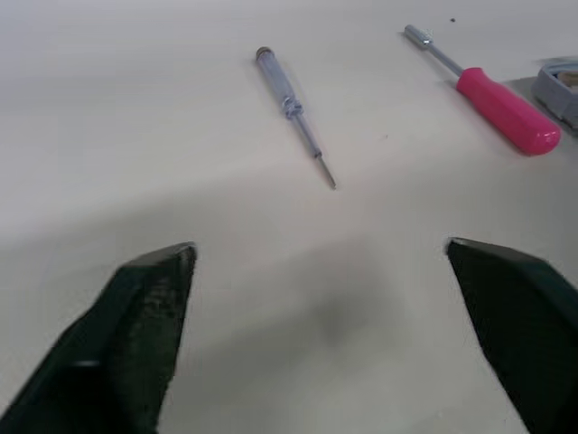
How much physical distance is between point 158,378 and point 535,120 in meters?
0.252

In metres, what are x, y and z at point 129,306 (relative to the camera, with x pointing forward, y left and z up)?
(0.062, 0.029, -0.015)

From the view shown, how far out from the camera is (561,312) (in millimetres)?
61

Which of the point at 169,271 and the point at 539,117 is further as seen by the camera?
the point at 539,117

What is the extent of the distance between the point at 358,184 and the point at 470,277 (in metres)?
0.102

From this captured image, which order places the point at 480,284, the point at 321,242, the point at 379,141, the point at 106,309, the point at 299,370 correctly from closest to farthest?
the point at 106,309, the point at 480,284, the point at 299,370, the point at 321,242, the point at 379,141

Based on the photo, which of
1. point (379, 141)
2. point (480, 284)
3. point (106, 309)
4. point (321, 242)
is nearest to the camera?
point (106, 309)

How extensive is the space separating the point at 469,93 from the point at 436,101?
0.095 ft

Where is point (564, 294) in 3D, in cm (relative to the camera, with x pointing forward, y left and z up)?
(6.4, -4.9, -1.3)

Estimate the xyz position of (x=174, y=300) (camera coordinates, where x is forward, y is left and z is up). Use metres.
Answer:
(0.082, 0.027, -0.019)

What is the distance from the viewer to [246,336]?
12.1 centimetres

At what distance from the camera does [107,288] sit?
0.214ft

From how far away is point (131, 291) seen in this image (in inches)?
2.54

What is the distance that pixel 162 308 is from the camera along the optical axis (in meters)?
0.074

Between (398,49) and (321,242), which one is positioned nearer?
(321,242)

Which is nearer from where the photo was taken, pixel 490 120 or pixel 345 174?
pixel 345 174

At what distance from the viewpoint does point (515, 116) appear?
0.744 feet

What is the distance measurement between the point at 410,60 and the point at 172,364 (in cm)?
27.8

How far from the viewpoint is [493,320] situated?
79mm

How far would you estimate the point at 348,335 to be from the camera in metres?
0.131

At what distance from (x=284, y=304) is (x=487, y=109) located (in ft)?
0.660

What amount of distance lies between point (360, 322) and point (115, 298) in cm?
9.5

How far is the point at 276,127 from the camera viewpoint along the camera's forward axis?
0.204 metres
